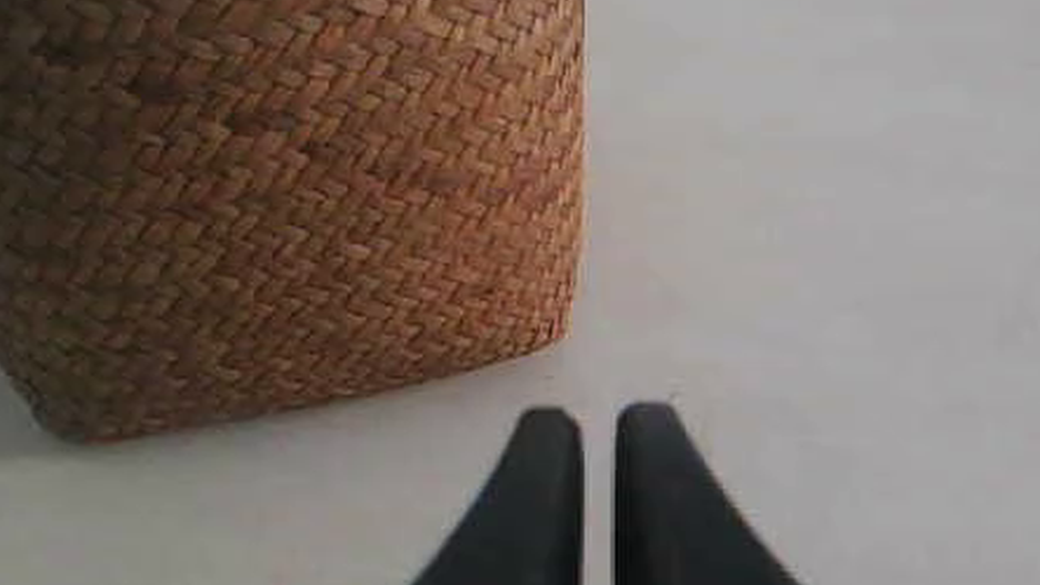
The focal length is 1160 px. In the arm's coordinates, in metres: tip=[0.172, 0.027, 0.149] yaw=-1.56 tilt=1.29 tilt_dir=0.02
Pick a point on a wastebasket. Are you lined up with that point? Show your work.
Wastebasket: at (259, 177)
Where the gripper would land if it went straight down: below the image
Error right in the image ≈ -0.083 m
Error up in the image ≈ 0.148 m
Image right, in the arm's axes = (cos(yaw), sin(yaw)) = (cos(-1.56), sin(-1.56)) = (0.011, -1.000)
Image up, in the arm's axes = (-sin(yaw), cos(yaw)) = (1.000, 0.011)
Move = error right × image right + error up × image up = -0.083 × (0.011, -1.000) + 0.148 × (1.000, 0.011) = (0.147, 0.085) m
Target = tip + move = (0.172, 0.027) + (0.147, 0.085) = (0.319, 0.112) m
Distance to move = √(0.147² + 0.085²) = 0.170 m
Lined up (within 0.02 m)? 0.170 ≥ 0.02, so no
